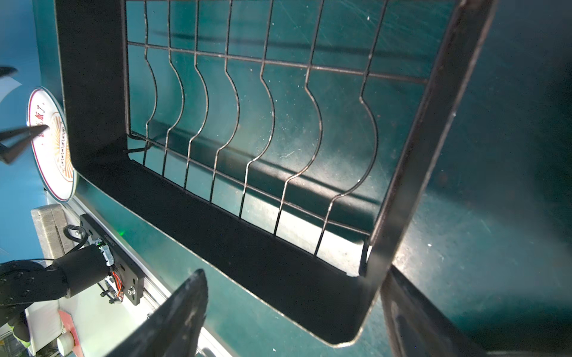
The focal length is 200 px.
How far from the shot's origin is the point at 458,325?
0.135 meters

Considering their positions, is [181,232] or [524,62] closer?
[524,62]

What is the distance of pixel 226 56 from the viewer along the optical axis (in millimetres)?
164

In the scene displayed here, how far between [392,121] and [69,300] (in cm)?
87.6

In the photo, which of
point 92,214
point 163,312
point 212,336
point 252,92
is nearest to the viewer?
point 163,312

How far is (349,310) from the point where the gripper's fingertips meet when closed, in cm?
5.3

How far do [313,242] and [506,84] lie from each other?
0.509 ft

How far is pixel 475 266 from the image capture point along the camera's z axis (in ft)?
0.413

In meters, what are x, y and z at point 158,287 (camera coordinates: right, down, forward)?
(-0.207, 0.186, 0.321)

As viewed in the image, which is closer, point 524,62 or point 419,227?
point 524,62

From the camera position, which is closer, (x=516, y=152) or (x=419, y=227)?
(x=516, y=152)

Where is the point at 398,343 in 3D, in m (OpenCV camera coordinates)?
(0.043, 0.065, 0.077)

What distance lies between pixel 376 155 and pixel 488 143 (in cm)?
5.8

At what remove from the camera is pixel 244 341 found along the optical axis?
0.799ft

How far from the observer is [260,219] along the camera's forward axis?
19.6 centimetres

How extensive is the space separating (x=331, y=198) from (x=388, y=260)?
0.072m

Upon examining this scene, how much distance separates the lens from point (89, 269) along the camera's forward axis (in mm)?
332

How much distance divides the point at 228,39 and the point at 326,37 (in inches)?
3.33

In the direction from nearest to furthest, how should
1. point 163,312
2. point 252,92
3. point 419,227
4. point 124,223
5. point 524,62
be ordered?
point 163,312
point 524,62
point 419,227
point 252,92
point 124,223

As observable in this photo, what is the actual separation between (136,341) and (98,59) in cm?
24.1

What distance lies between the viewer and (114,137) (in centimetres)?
22.4

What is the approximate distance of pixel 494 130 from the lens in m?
0.111

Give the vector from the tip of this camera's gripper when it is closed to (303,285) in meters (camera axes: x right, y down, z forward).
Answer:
(0.012, 0.023, 0.035)

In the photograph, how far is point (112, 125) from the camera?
0.722 feet

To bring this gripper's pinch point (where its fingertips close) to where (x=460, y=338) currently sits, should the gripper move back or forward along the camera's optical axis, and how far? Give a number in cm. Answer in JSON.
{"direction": "back", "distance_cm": 4.0}

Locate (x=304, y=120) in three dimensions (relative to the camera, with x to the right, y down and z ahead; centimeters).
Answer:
(1.4, -3.2, 15.8)

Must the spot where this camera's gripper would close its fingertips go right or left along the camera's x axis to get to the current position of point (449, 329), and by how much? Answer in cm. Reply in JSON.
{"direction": "right", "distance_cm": 4.7}
